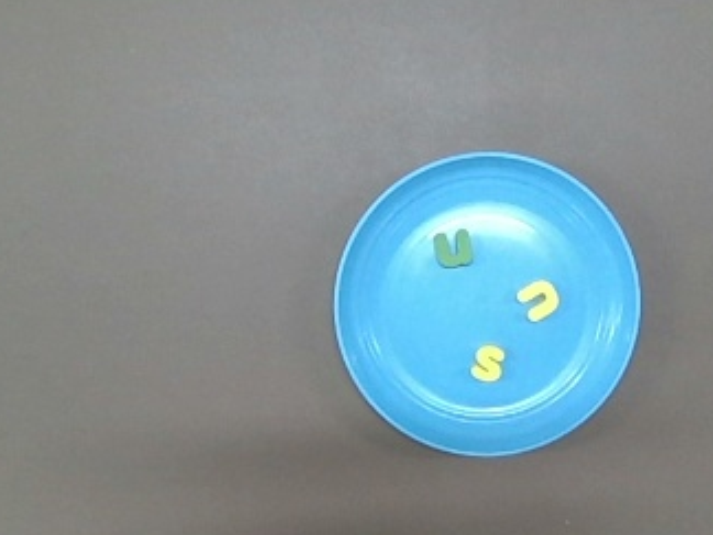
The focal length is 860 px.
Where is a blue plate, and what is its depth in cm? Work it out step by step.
Position in the image: (489, 271)
Edge pixels: (335, 303), (639, 303)
Size in pixels = 639 - 335 = 304 px
True size ≈ 19.7 cm
Depth = focal length × true size / size in pixels = 860 × 19.7 / 304 = 55.7 cm
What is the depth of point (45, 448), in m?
0.59
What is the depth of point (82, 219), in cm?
57.1
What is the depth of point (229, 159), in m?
0.57
